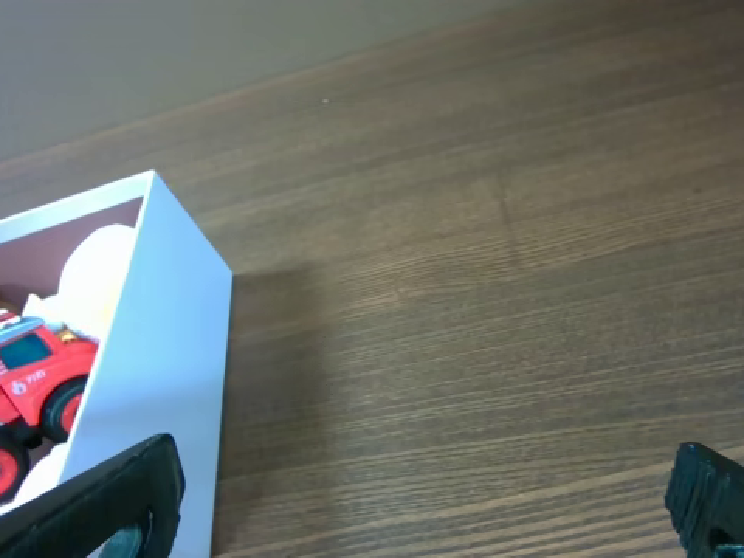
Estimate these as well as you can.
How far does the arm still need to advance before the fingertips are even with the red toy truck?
About 11.9 centimeters.

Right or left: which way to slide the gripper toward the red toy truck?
Left.

